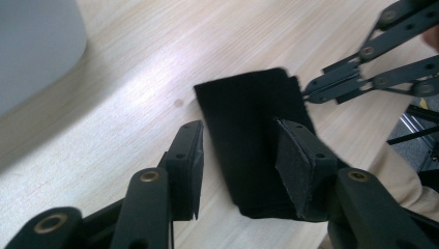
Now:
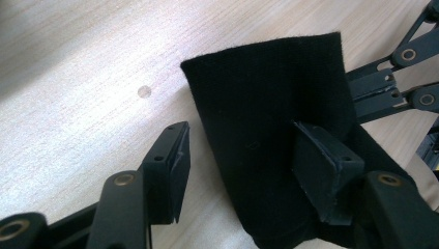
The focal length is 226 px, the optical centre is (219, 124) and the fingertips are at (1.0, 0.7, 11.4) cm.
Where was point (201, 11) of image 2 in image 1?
[215, 46]
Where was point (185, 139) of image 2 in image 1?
[201, 137]
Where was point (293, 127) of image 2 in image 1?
[277, 124]
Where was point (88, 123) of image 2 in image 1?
[142, 125]
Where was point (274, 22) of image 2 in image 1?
[267, 51]
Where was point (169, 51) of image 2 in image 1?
[194, 74]
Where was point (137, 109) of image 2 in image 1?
[174, 115]
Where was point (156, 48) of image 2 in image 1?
[186, 72]
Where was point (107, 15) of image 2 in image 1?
[153, 51]
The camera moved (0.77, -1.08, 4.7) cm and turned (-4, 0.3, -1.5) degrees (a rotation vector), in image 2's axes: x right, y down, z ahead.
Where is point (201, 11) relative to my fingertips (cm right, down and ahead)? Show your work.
Same point in image 1: (215, 46)
Lens distortion: small
With the camera's turn undone = (215, 46) rotated by (4, -0.3, 1.5) degrees = (216, 28)
Parallax in y = 28 - 11 = 17 px
Pixels from centre = 28 - 124 = -96 px
Depth = (focal length × move down - pixels from centre × move ahead) / parallax = (226 × (-1.08) - (-96) × 4.7) / 17 = (-244.08 - (-451.2)) / 17 = 207.12 / 17 = 12.2 cm
Right of the camera = (x - centre x) × depth / focal length = (201 - 219) × 12.2 / 226 = -1.0 cm
Down from the camera = (y - centre y) × depth / focal length = (11 - 124) × 12.2 / 226 = -6.1 cm
Offset = (right, down, depth) - fingertips = (-1.0, -6.1, 12.2) - (1.0, 0.7, 11.4) = (-2.0, -6.8, 0.8) cm
Would closing now pinch that exact spot? no
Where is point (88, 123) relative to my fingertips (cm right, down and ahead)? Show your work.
Same point in image 1: (142, 125)
Lens distortion: small
With the camera's turn undone = (142, 125) rotated by (4, -0.3, 1.5) degrees = (141, 107)
Parallax in x = 141 - 88 = 53 px
Pixels from centre = 141 - 219 = -78 px
Depth = (focal length × move right - pixels from centre × move ahead) / parallax = (226 × 0.77 - (-78) × 4.7) / 53 = (174.02 - (-366.6)) / 53 = 540.62 / 53 = 10.2 cm
Right of the camera = (x - centre x) × depth / focal length = (88 - 219) × 10.2 / 226 = -5.9 cm
Down from the camera = (y - centre y) × depth / focal length = (123 - 124) × 10.2 / 226 = 0.0 cm
Offset = (right, down, depth) - fingertips = (-5.9, 0.0, 10.2) - (1.0, 0.7, 11.4) = (-6.9, -0.7, -1.2) cm
Would closing now pinch that exact spot? no
